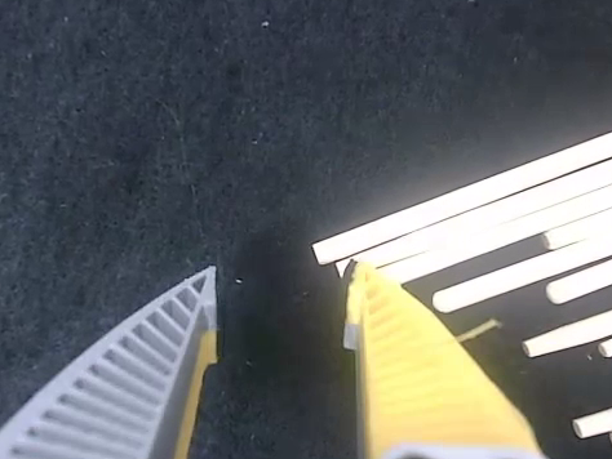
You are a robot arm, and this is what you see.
Query: From where the camera stands, is the chopsticks at column 557, row 230 or the spot at pixel column 456, row 413 closer?
Result: The spot at pixel column 456, row 413.
Query: Let me know whether the spot at pixel column 115, row 294 is farther from the camera than 23cm. Answer yes or no.
Result: No.
Query: how far away is the spot at pixel column 373, row 205 from the camera in this shot
Give it in cm.
Result: Roughly 14.5cm.
Query: Let me know the depth of the spot at pixel column 63, row 102. Give it in cm.
Result: Roughly 13.5cm.
Query: How far would I have to move to get from the spot at pixel column 13, row 185 to the spot at pixel column 115, row 294 in a straight line, in cm?
Result: Roughly 3.5cm.
